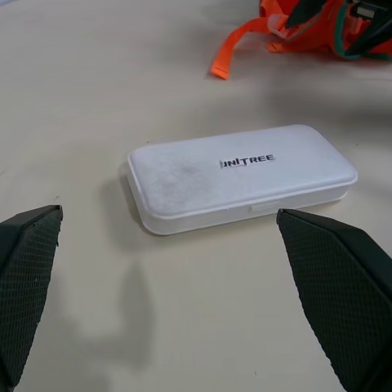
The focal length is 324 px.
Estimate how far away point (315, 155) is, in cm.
22.8
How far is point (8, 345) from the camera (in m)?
0.065
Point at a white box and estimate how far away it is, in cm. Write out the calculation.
Pixel: (240, 173)
Endpoints: (133, 194), (345, 158)
Size in pixels = sqrt((345 - 133)^2 + (194 - 158)^2) = 215 px
True size ≈ 15.3 cm
Distance from the camera = focal length * true size / size in pixels = 324 * 15.3 / 215 = 23.1 cm
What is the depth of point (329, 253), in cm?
7.6
